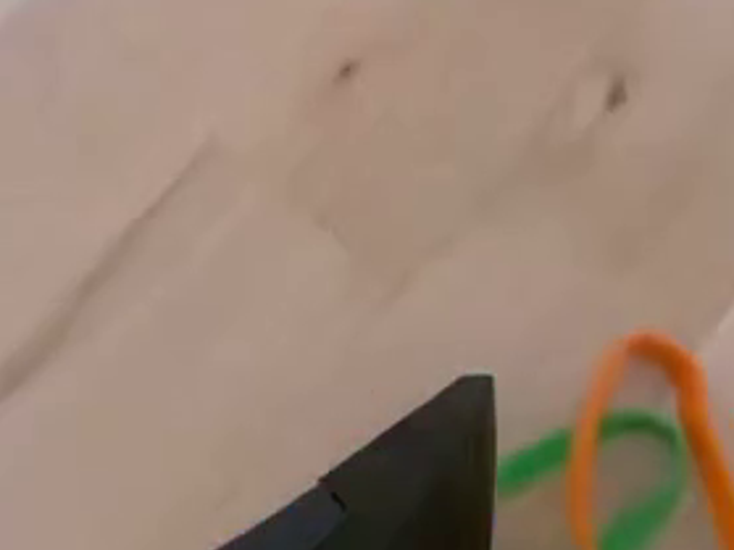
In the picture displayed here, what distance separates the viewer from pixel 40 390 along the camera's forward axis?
158mm

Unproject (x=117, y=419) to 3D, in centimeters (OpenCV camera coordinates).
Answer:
(-4.0, 2.4, 15.3)

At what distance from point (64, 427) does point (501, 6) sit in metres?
0.108

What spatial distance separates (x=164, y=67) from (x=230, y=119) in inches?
0.69

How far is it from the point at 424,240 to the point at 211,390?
4.4cm

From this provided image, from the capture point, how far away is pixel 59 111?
6.83 inches

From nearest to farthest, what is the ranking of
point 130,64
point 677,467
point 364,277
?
point 677,467 < point 364,277 < point 130,64

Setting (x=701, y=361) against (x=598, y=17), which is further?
(x=598, y=17)

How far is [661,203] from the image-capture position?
14.5 centimetres

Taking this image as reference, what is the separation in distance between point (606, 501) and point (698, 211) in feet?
0.173

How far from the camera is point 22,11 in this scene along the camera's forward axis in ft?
0.596

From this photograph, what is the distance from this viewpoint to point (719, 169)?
144mm

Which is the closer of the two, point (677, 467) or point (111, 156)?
point (677, 467)

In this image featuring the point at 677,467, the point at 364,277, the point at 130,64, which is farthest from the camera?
the point at 130,64

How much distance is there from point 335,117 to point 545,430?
69 mm

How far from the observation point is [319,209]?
157 mm

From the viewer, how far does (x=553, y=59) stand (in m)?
0.157

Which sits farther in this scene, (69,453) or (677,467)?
(69,453)

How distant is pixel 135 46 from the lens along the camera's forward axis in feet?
0.572

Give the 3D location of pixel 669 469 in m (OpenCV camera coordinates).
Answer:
(0.049, 0.032, 0.131)

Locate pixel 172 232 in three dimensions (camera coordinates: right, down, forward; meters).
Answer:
(-0.033, -0.007, 0.161)

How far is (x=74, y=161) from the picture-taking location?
169 mm

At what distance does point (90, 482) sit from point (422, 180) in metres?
0.075
